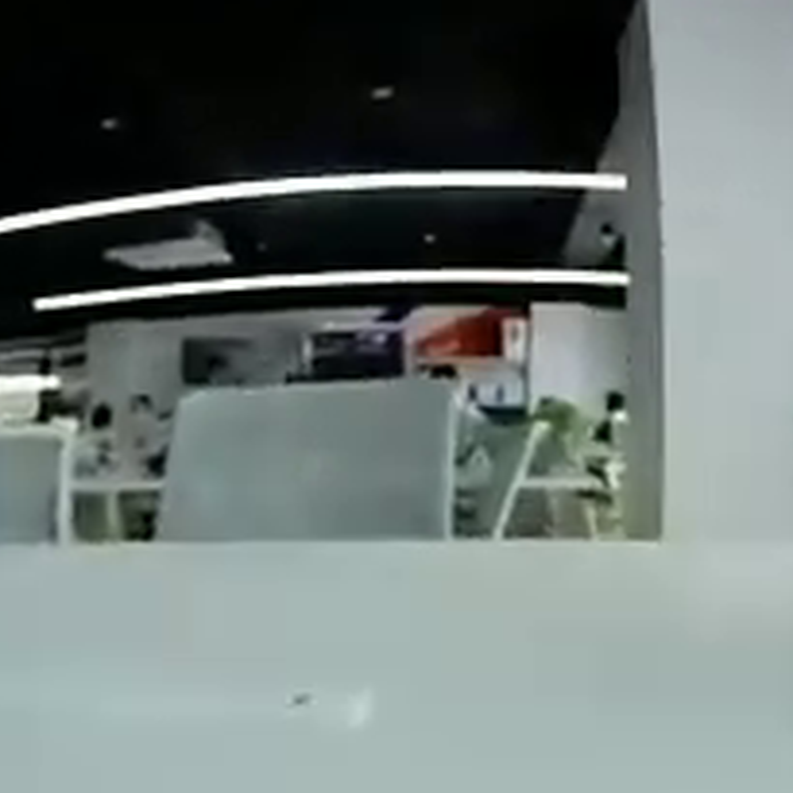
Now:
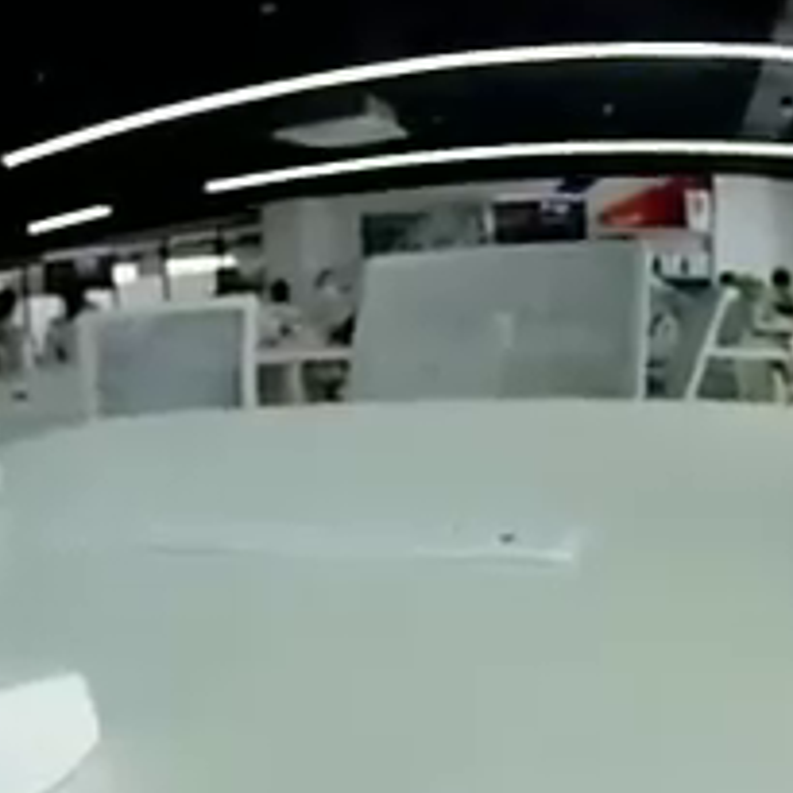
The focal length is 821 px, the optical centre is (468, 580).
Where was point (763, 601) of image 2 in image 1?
[554, 757]
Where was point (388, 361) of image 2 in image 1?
[199, 500]
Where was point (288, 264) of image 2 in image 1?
[110, 388]
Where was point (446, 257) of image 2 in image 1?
[260, 394]
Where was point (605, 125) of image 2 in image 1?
[426, 254]
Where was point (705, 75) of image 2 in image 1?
[528, 204]
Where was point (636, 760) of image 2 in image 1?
out of view
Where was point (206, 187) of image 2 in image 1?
[35, 304]
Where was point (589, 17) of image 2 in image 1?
[418, 146]
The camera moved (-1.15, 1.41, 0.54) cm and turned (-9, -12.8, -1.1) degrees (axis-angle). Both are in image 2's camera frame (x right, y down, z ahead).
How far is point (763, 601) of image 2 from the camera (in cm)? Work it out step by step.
In image 1: (554, 757)
Lens distortion: too large to triangulate
Estimated depth ≈ 30.9 cm
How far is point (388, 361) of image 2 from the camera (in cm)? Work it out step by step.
In image 1: (199, 500)
Lens distortion: too large to triangulate
Estimated depth ≈ 121.9 cm
